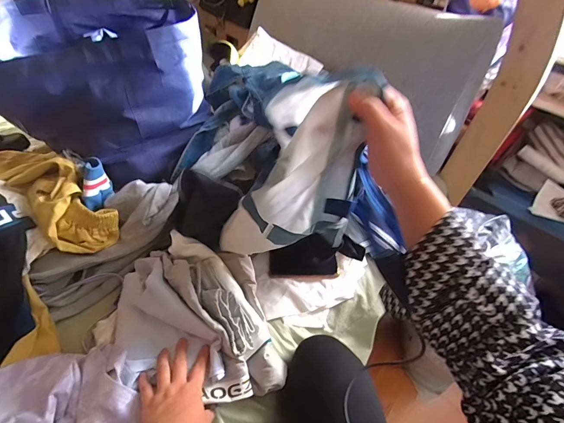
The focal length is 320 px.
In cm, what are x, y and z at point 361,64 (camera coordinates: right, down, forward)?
(21.7, -40.2, 86.8)

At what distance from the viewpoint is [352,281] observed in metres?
0.699

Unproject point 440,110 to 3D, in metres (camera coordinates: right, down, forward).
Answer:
(0.383, -0.244, 0.769)

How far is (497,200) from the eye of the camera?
0.998m

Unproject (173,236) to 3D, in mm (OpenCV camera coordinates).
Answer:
(-192, 44, 559)

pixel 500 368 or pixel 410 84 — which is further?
pixel 410 84

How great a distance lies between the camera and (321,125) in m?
0.362

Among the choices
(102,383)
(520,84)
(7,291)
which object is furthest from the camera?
(520,84)

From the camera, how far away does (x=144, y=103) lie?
615 mm

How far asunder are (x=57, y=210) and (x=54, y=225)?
26 millimetres

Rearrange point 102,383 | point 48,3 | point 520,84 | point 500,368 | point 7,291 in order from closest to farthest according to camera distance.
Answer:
point 500,368 → point 102,383 → point 7,291 → point 48,3 → point 520,84

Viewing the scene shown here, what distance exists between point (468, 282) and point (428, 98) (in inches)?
23.37

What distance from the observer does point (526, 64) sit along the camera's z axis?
71.4 cm

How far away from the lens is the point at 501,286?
308mm

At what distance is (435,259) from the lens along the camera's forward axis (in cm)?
32.4

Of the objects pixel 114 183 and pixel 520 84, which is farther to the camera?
pixel 520 84

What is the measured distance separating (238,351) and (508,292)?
0.376 metres

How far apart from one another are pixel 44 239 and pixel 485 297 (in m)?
0.667

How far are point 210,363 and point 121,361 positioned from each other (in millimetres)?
131

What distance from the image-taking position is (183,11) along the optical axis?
2.379 feet

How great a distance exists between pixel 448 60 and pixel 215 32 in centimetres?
102.4

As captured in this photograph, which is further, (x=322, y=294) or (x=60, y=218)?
(x=322, y=294)

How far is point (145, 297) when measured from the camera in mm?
521
